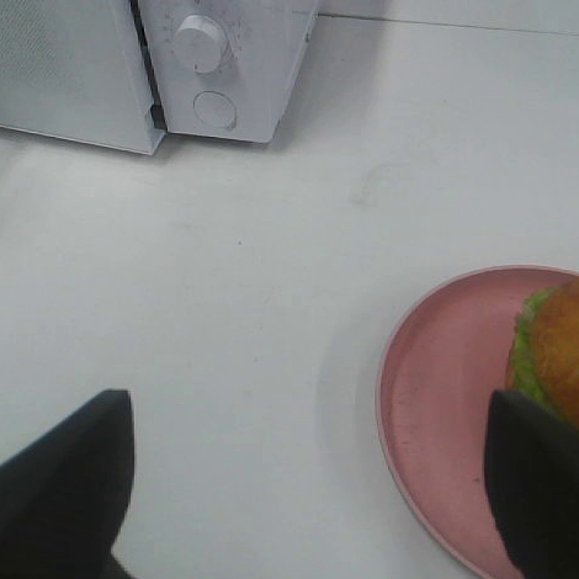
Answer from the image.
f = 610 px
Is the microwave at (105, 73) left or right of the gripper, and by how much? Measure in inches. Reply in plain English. My estimate is 6.0 inches left.
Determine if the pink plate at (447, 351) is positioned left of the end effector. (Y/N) N
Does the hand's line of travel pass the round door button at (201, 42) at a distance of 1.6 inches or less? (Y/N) N
